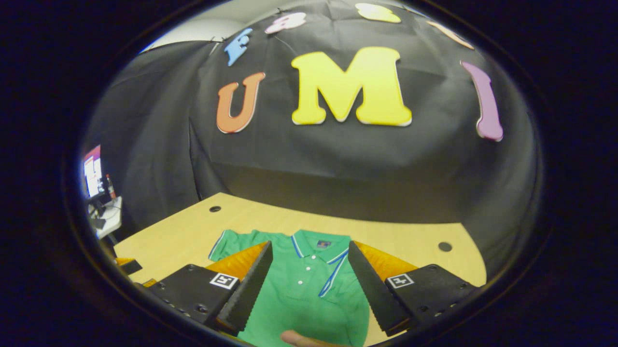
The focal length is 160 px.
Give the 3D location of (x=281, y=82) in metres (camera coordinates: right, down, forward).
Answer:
(-0.104, -0.397, 0.457)

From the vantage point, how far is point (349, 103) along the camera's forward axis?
38.3 cm

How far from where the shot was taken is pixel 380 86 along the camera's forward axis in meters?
0.329

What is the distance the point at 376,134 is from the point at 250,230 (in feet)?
1.656

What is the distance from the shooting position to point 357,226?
0.480 meters

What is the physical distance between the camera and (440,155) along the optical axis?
306 mm

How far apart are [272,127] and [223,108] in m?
0.323

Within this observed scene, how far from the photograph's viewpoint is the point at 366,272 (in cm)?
8.9

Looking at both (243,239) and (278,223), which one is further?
(278,223)

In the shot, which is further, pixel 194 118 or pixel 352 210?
pixel 194 118

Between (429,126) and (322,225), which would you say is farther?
(322,225)

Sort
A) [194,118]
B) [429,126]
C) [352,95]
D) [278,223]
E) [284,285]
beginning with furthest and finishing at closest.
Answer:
[194,118]
[278,223]
[352,95]
[429,126]
[284,285]

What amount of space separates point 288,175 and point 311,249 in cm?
28.0

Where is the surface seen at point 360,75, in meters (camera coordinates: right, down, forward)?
(0.149, -0.343, 0.342)

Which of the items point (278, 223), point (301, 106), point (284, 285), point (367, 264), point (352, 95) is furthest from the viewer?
point (278, 223)

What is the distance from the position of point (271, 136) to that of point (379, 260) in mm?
516

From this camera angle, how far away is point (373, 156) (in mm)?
395

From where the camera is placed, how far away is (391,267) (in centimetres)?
8.4

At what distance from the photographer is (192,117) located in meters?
0.644

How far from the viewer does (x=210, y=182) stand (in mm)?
726

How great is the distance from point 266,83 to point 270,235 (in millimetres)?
618

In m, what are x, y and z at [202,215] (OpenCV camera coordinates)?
(-0.447, 0.177, 0.512)

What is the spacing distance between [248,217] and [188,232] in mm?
254
